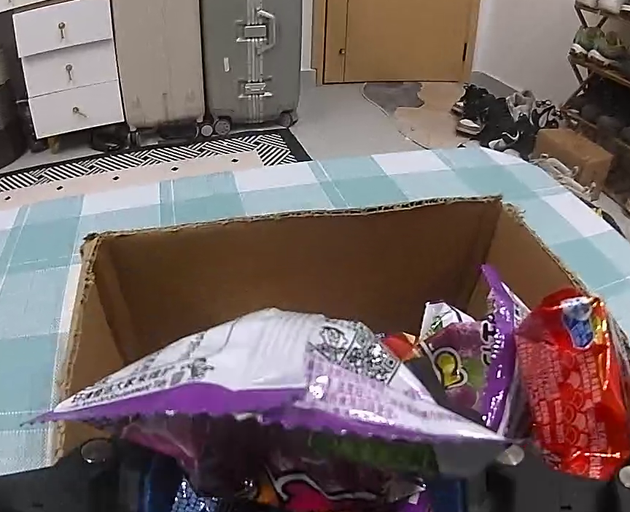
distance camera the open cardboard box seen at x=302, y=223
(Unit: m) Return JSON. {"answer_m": 0.20}
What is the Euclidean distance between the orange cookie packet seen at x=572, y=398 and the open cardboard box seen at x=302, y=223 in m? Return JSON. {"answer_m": 0.14}
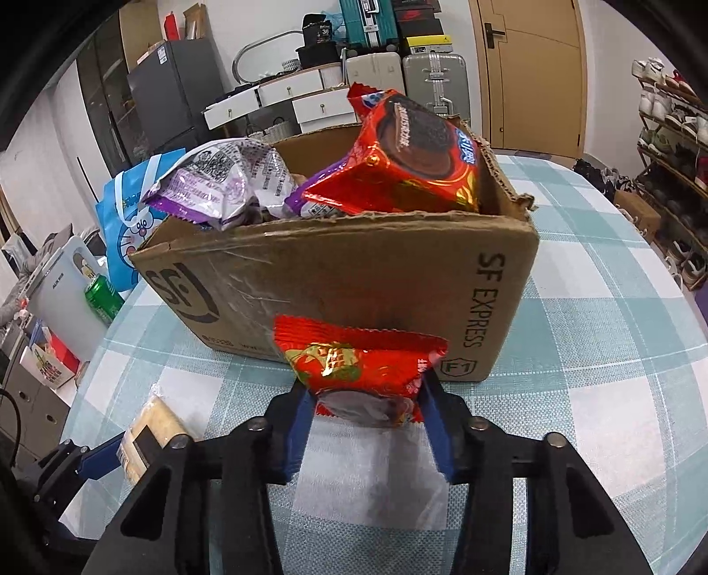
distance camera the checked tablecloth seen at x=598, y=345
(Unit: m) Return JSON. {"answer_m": 0.14}
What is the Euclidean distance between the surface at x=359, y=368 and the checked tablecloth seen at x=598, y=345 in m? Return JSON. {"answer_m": 0.17}
